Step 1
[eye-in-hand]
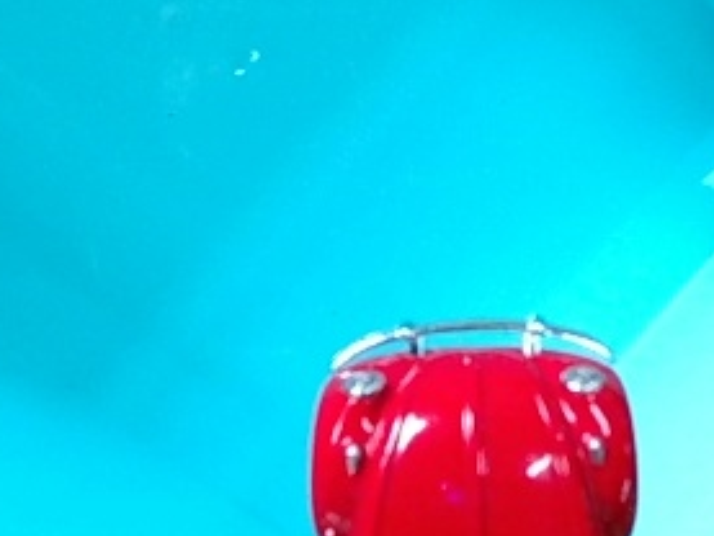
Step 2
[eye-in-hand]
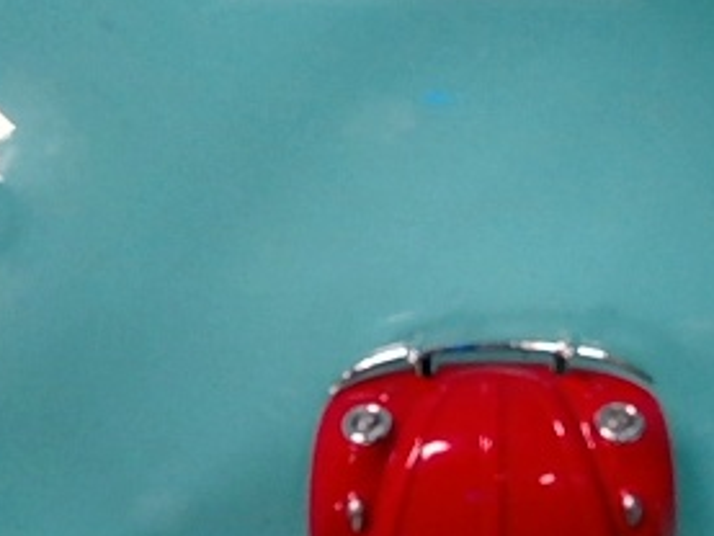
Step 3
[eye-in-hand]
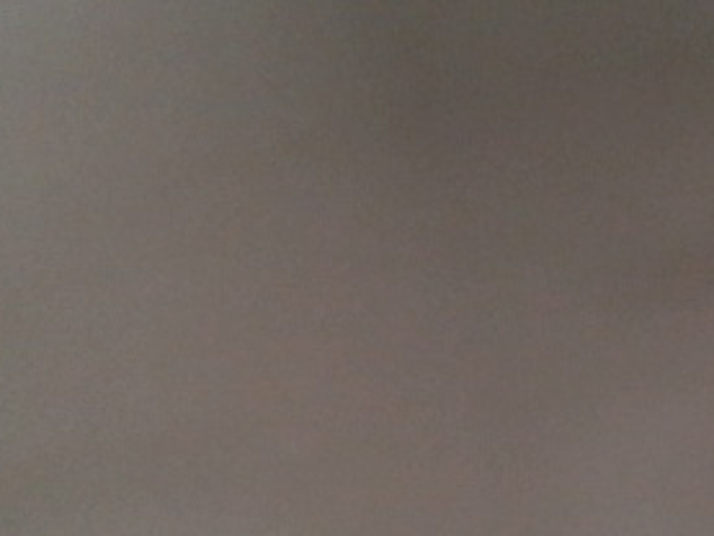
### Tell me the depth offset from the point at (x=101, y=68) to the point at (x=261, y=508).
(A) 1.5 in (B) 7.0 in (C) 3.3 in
C

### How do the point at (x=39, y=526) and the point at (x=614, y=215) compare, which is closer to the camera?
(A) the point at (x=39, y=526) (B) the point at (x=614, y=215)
B

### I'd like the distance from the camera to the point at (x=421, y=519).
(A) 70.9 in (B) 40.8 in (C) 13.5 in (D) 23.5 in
D

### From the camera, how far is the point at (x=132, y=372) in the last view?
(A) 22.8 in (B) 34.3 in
A

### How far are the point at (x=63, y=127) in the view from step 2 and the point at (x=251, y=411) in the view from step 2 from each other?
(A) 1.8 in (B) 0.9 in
A

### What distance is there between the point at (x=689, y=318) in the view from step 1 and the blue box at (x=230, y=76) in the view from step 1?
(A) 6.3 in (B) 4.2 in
A

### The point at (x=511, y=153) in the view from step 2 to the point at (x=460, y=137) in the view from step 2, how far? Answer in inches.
0.3 in.

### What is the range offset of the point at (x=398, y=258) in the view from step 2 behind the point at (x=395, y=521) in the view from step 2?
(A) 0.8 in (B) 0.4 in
A

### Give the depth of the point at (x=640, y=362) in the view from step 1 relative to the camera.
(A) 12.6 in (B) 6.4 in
A

